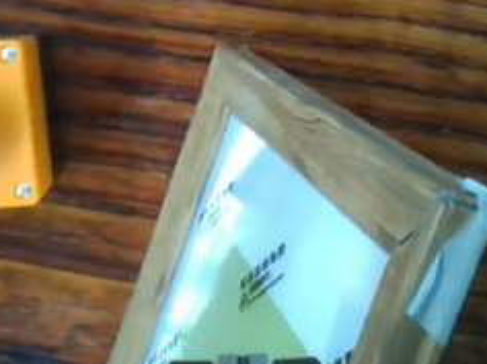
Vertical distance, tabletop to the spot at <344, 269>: 8 inches.
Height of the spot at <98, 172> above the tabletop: 0 inches.
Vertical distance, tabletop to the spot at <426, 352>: 10 inches.
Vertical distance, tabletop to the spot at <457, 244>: 10 inches.
